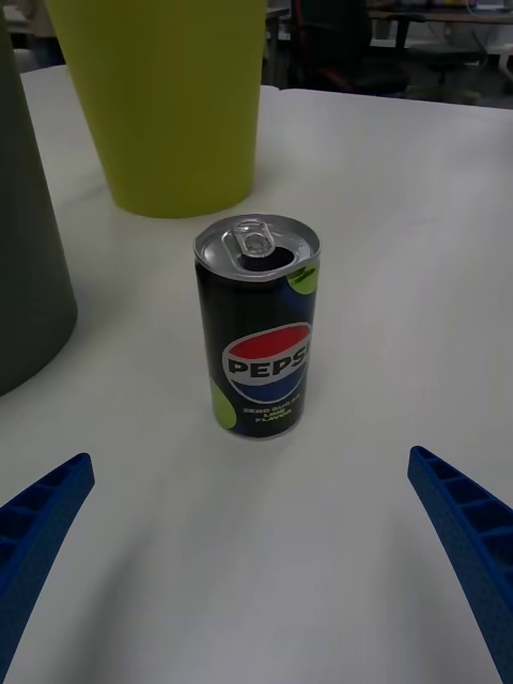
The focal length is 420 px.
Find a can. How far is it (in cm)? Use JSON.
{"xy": [257, 291], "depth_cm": 16.0}
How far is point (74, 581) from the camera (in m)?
0.17
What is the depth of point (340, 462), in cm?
21.4
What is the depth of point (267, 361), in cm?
18.4
